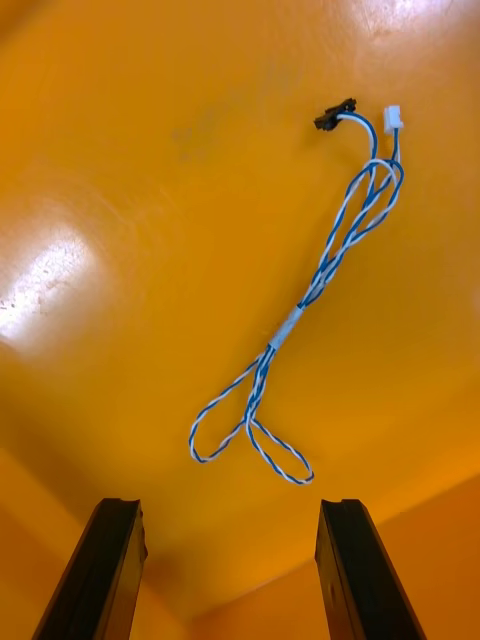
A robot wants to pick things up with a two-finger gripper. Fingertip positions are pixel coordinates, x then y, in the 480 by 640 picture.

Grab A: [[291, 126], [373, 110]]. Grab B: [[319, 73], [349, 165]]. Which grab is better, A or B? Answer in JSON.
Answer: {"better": "B", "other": "slips"}

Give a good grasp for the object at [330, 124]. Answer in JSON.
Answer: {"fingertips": [[321, 45], [349, 184]]}

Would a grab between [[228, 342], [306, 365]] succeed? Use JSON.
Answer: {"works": true}

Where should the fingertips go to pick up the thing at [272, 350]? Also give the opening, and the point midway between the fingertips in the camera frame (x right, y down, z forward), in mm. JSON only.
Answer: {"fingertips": [[271, 216], [385, 288]], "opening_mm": 55, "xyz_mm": [39, -26, 156]}

